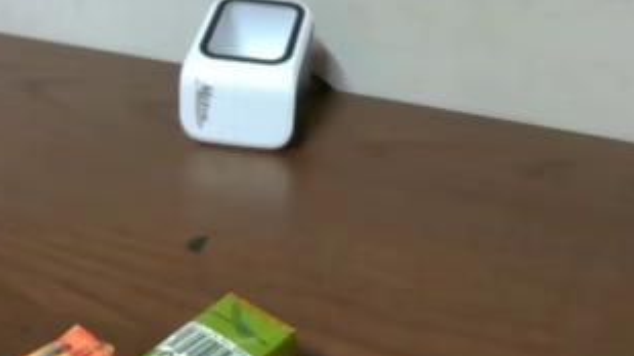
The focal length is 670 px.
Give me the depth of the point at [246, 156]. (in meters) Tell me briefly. The distance between the lens and the point at [246, 156] is 0.511 m.
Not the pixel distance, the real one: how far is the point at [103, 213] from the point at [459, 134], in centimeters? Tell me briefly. From the point at [103, 213] to the point at [459, 134] it is 28.8 cm.
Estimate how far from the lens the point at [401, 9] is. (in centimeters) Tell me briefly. In this image, the depth of the point at [401, 9] is roughly 56.6 cm.
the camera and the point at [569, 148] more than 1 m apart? no
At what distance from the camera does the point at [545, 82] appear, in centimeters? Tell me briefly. The camera is separated from the point at [545, 82] by 55.6 cm.
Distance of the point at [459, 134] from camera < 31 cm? no
